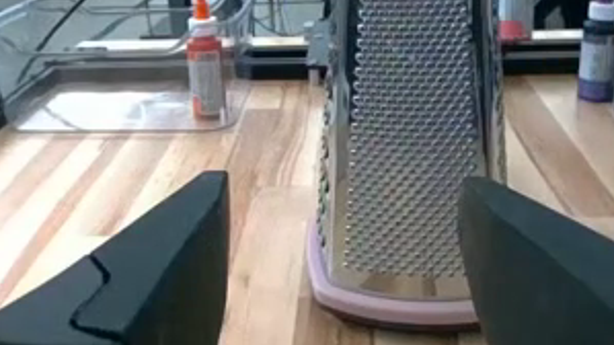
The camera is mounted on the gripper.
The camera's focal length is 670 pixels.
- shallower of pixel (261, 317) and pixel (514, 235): pixel (514, 235)
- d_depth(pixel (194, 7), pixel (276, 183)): 3.6 inches
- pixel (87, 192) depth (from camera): 20.9 inches
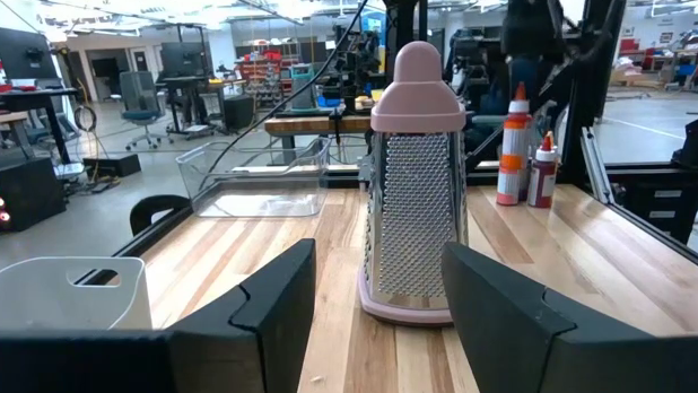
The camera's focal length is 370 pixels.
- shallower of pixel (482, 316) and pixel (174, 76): pixel (482, 316)
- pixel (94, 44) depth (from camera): 163.3 inches
